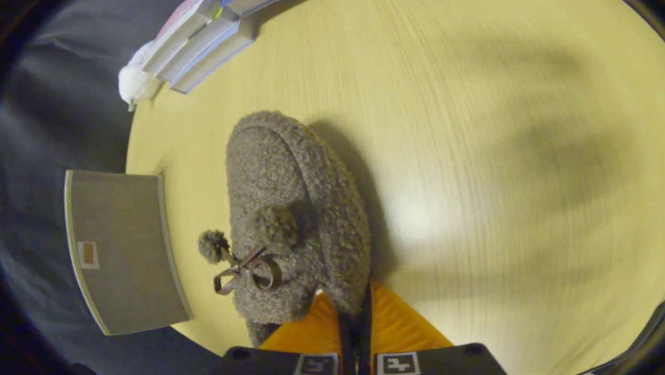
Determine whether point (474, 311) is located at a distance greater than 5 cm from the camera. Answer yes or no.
yes
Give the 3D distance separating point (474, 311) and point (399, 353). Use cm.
10.7 cm
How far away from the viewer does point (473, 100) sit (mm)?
144 mm
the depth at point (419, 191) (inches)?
6.3 in
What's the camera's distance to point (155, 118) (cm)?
41.5 cm
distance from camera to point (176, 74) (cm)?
29.5 cm
